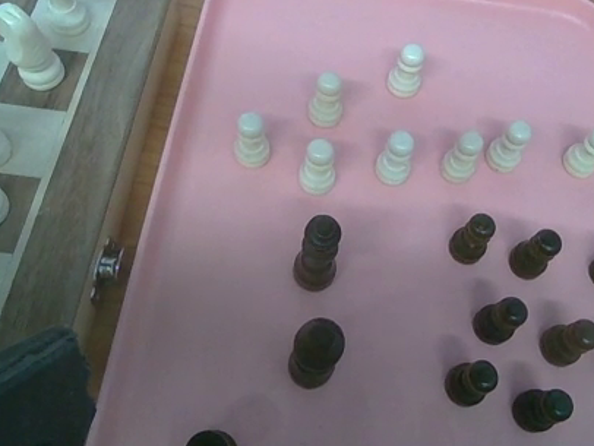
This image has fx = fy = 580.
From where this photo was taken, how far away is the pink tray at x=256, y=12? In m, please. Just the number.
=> 0.292
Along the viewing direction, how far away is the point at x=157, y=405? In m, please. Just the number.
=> 0.217
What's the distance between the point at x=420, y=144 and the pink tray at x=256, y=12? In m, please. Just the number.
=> 0.110
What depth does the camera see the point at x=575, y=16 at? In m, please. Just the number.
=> 0.296
